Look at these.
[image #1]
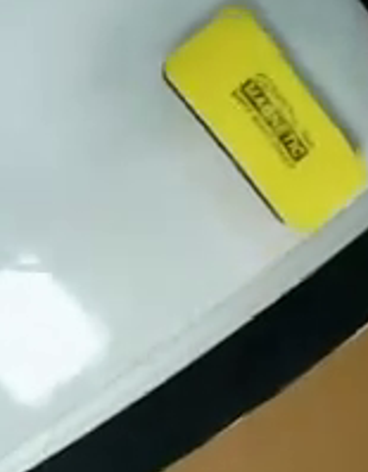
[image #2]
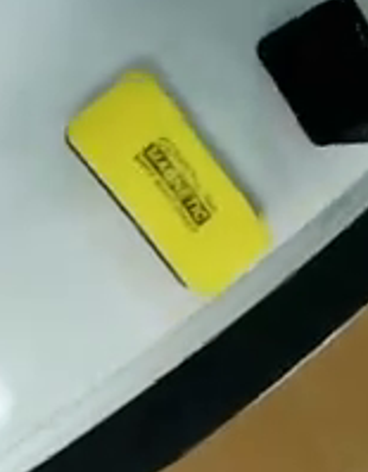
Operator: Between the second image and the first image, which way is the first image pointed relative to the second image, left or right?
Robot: left
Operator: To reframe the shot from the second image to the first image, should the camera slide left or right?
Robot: left
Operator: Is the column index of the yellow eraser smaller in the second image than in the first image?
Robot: yes
